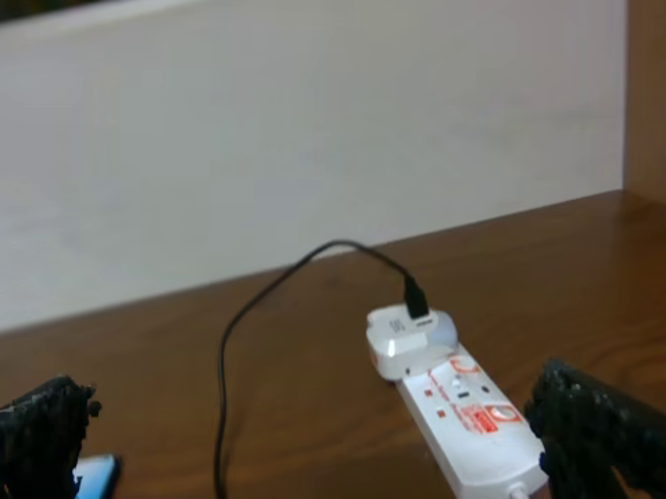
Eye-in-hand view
- the phone at x=96, y=471 side-to-side offset from the gripper axis (inches; use signs: + is left): 6
- distance from camera to the phone at x=96, y=471 (inches): 14
- vertical error from the gripper's centerline to the phone at x=96, y=471, wrist view (inches; count down as positive): 9
